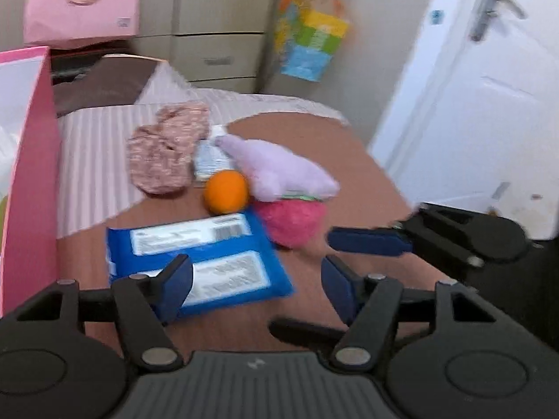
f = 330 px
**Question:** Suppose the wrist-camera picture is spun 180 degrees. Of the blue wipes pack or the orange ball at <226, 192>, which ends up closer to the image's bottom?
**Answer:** the orange ball

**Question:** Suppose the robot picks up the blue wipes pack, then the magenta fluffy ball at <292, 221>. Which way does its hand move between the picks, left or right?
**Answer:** right

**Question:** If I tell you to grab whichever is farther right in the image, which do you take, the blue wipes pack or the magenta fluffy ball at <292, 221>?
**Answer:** the magenta fluffy ball

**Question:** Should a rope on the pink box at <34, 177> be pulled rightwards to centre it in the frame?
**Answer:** yes

